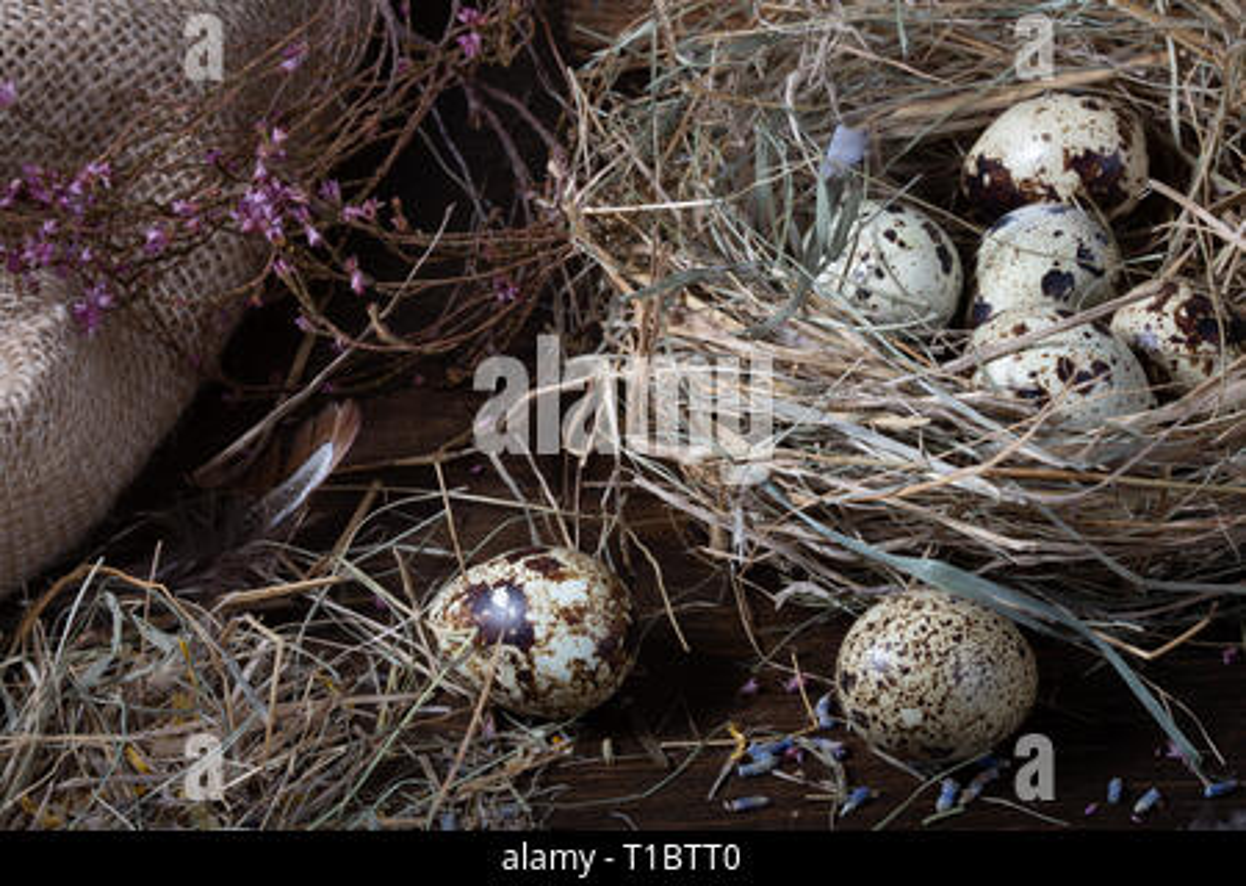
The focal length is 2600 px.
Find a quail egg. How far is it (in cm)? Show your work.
Pixel: (538, 629)
Edge pixels: (427, 610), (632, 652)
Apparent size = √((632 - 427)² + (652 - 610)²) = 209 px
Real size ≈ 3.2 cm
Depth = focal length × real size / apparent size = 2600 × 3.2 / 209 = 39.8 cm
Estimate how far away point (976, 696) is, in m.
0.387
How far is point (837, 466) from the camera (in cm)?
41.2
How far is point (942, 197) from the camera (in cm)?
49.0
